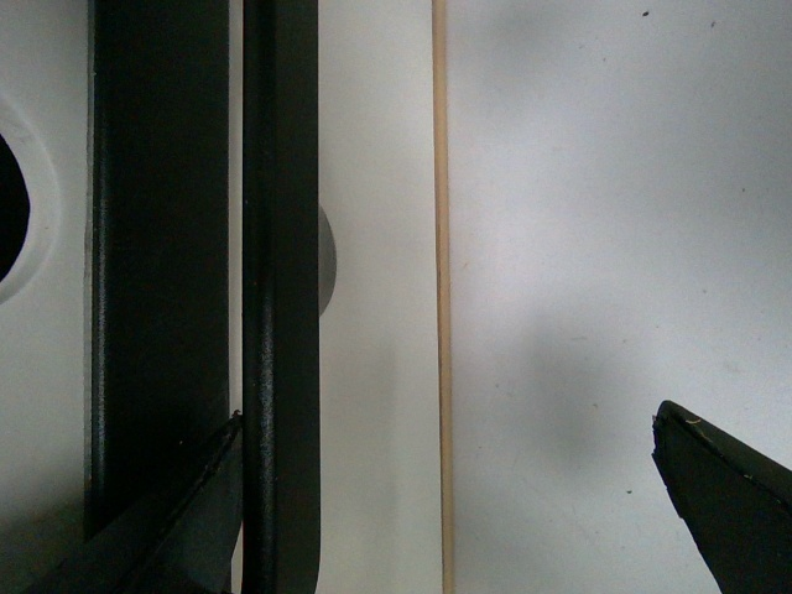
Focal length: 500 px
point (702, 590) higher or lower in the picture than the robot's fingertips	lower
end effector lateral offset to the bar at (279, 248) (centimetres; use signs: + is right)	-2.9
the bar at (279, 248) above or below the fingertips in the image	above
